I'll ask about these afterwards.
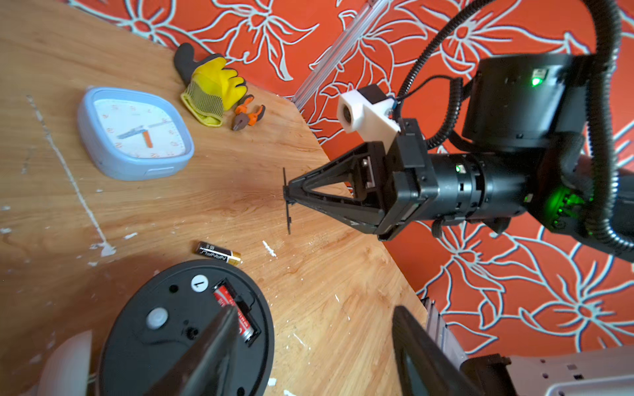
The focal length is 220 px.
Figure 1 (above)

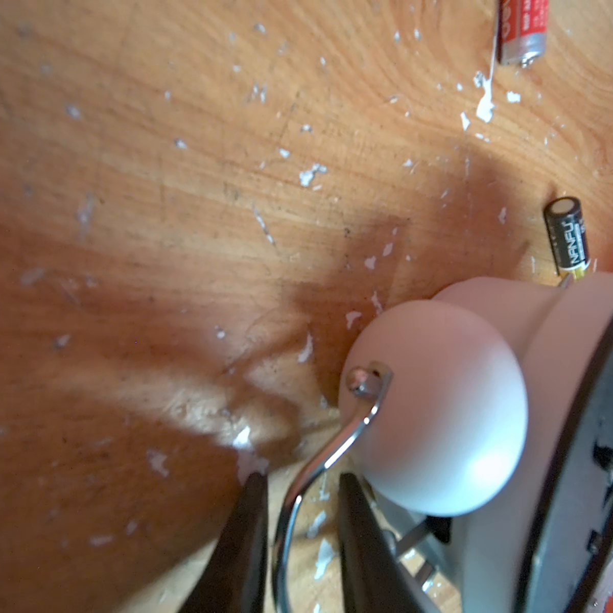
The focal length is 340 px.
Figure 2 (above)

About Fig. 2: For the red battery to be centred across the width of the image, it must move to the left.
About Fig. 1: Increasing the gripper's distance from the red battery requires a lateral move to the right.
